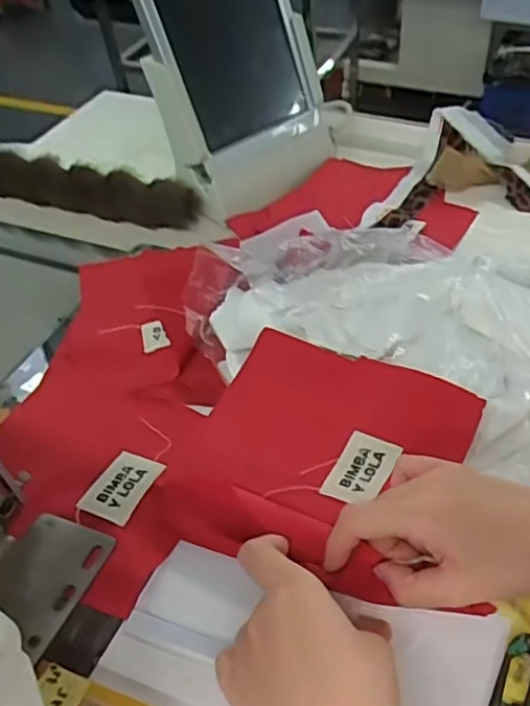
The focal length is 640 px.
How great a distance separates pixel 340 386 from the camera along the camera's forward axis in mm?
426

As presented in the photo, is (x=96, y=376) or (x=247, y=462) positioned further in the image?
(x=96, y=376)

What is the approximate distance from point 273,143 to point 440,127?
0.184 meters

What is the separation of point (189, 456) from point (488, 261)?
10.65 inches

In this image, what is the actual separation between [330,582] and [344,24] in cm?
244.6

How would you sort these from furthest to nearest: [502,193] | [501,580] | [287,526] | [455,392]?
[502,193], [455,392], [287,526], [501,580]

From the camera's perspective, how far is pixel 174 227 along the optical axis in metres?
0.633

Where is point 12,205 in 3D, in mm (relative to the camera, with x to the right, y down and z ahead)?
(-248, -142, 689)

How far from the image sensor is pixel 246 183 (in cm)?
64.0

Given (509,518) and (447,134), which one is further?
(447,134)

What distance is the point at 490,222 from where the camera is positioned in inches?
24.41

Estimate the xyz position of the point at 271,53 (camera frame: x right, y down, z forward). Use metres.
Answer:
(0.008, -0.268, 0.629)

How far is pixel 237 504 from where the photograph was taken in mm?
372

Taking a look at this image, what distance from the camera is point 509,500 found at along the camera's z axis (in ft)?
0.987

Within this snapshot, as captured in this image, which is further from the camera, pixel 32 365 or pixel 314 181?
pixel 314 181

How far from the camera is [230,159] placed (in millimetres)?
627

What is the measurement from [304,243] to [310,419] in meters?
0.133

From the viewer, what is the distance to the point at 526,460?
384mm

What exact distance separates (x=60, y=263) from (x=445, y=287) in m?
0.346

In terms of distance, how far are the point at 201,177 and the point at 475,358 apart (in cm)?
32.1

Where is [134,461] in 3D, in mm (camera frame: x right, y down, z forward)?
(-85, 72, 420)

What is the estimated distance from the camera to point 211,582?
355mm

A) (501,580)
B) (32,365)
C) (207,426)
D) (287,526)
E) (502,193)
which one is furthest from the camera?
(502,193)
